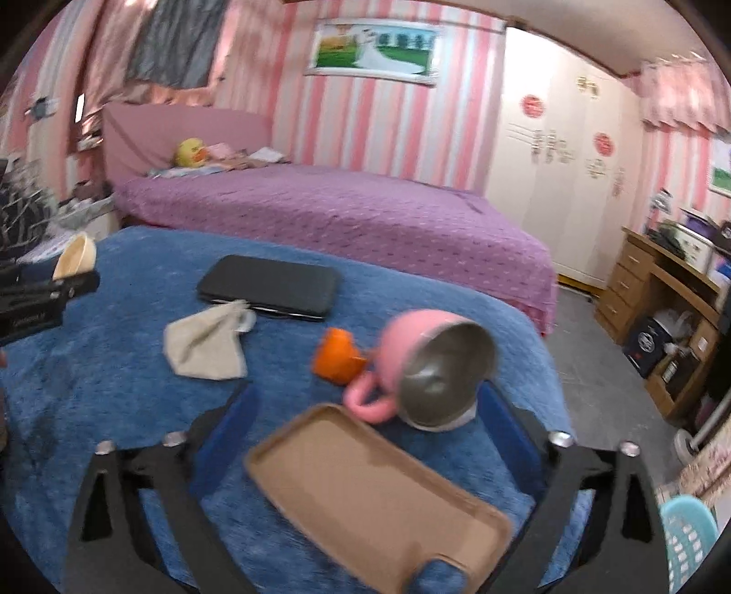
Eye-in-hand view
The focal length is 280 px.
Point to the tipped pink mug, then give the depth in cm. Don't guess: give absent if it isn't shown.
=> (x=425, y=366), 22.2 cm
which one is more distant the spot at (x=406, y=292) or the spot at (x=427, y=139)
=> spot at (x=427, y=139)
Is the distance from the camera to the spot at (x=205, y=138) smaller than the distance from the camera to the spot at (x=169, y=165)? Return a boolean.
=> False
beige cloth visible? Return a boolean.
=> True
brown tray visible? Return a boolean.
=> True
